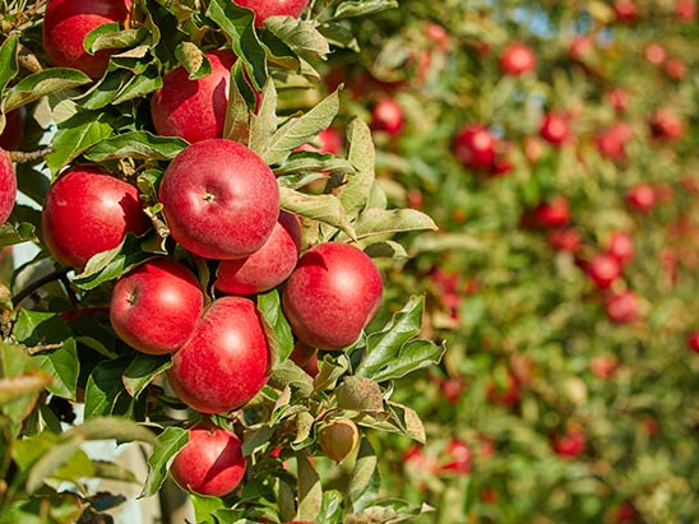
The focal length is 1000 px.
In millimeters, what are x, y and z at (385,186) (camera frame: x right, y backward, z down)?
(66, -1816, -136)

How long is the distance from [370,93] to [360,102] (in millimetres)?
36

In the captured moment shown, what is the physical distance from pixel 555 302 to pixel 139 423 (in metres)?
2.39

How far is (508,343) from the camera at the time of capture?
2623mm

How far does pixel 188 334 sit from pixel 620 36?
10.8 feet

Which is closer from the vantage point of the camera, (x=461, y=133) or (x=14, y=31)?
(x=14, y=31)

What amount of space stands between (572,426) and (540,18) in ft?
4.35

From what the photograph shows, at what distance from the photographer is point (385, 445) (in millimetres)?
1803

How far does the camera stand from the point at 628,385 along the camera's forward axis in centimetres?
334

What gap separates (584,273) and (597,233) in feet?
0.50

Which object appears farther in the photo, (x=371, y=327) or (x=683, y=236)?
(x=683, y=236)

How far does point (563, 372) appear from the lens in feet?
9.68

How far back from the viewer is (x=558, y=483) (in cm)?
322

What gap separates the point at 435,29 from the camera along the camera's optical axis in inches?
91.5

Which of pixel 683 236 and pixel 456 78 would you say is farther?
pixel 683 236

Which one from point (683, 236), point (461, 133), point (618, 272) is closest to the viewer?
point (461, 133)

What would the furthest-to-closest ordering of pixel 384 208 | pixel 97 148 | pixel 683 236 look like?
pixel 683 236, pixel 384 208, pixel 97 148

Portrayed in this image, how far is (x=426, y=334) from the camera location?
175 centimetres

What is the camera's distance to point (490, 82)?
2.79m

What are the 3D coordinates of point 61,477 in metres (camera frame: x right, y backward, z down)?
(-0.20, -0.70, 0.15)

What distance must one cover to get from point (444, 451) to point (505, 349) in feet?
2.16

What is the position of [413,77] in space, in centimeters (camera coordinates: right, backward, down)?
(14, -224, -41)

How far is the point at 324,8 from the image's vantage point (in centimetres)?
113
